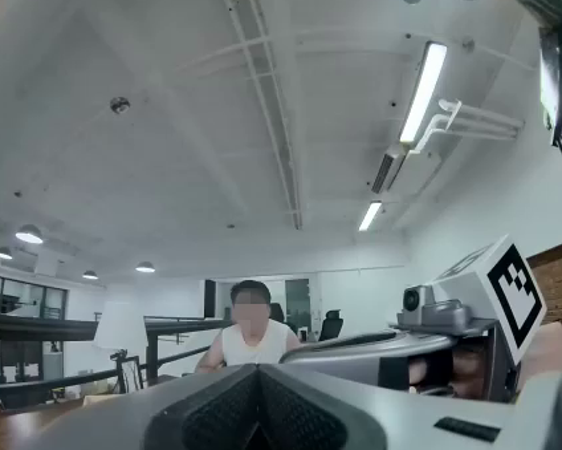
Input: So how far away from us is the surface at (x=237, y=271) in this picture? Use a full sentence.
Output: The surface at (x=237, y=271) sits 529 cm from the camera.
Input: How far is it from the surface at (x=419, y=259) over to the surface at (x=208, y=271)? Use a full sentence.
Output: The real-world distance between the surface at (x=419, y=259) and the surface at (x=208, y=271) is approximately 575 cm.
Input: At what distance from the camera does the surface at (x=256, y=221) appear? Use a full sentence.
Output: Measured from the camera, the surface at (x=256, y=221) is 516 cm away.
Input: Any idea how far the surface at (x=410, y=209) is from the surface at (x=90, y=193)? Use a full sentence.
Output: In the real scene, the surface at (x=410, y=209) and the surface at (x=90, y=193) are separated by 708 cm, point to point.
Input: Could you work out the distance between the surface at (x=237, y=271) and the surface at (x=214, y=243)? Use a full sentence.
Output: The 3D distance between the surface at (x=237, y=271) and the surface at (x=214, y=243) comes to 110 cm.
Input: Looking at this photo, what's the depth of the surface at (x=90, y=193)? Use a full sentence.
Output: The distance from the camera to the surface at (x=90, y=193) is 326 cm.
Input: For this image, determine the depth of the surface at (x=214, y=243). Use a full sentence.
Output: The depth at the surface at (x=214, y=243) is 557 cm.
